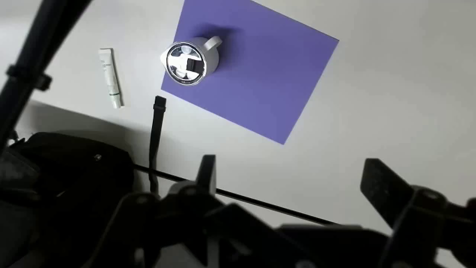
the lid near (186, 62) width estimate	0.079 metres
